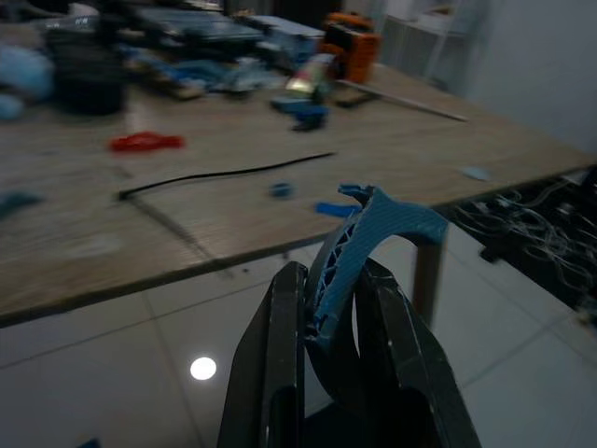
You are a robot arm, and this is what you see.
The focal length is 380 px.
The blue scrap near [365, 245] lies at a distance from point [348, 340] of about 2.4 centimetres.
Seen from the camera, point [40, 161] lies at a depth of 31.0 centimetres.
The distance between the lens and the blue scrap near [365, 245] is 9.7 centimetres.
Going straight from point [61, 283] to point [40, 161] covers 14.9 centimetres.
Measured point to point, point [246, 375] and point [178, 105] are 44.0 centimetres apart.
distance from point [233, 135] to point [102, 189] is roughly 15.6 centimetres
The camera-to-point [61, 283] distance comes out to 21.5 centimetres.
